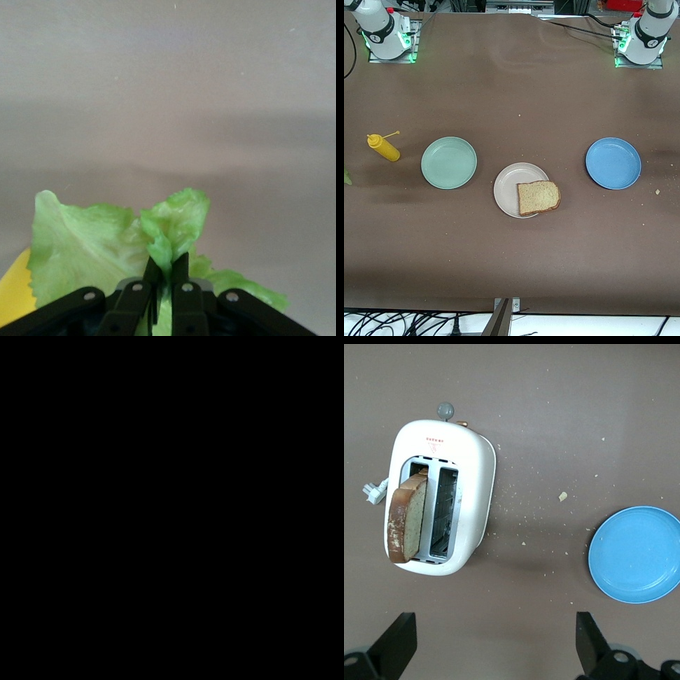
[request] Please report the distance between the lens and the lettuce at column 103, row 245. Use cm. Digits only.
[reply] 16.5
[request] From where the camera stands, is the point at column 28, row 277 or the point at column 298, row 278 closer?
[reply] point at column 28, row 277
[request] Which is closer to the camera if you compare the point at column 171, row 201 and the point at column 67, row 30?
[reply] point at column 171, row 201
[request] Let me know whether the point at column 269, row 119 is farther from the camera than 60 cm. (Y/N)
[reply] N
